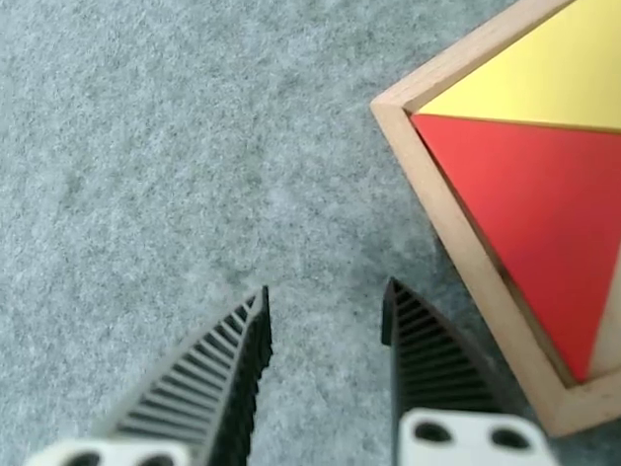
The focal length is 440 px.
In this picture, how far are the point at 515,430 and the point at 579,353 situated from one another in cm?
6.3

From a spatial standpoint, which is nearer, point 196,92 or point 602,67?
point 602,67

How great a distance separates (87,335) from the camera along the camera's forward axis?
0.732ft

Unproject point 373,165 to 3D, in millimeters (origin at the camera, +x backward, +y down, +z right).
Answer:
(-174, -26, 25)

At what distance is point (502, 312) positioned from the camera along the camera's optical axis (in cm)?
13.4

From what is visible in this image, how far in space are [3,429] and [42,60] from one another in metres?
0.223

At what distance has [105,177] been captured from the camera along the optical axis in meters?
0.241

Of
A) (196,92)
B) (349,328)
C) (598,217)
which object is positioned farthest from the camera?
(196,92)

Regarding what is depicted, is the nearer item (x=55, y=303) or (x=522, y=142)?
(x=522, y=142)

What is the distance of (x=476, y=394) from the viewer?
0.279 feet

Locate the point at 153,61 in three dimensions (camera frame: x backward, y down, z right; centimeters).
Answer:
(-24.3, -9.3, -8.5)

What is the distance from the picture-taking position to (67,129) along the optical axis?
26.4 cm

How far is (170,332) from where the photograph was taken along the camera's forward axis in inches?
7.87

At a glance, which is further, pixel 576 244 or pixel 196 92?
pixel 196 92

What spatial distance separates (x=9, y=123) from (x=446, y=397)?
1.044 ft

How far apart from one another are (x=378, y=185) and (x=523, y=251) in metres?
0.058

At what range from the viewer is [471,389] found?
0.284ft

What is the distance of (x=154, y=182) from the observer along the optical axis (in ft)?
0.734

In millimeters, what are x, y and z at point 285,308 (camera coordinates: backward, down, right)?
(-177, 30, -10)

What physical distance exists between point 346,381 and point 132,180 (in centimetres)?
15.0

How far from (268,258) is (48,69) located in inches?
8.35

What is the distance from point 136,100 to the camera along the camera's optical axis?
243 mm

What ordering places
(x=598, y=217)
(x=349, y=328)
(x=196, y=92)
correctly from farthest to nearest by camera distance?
(x=196, y=92), (x=349, y=328), (x=598, y=217)
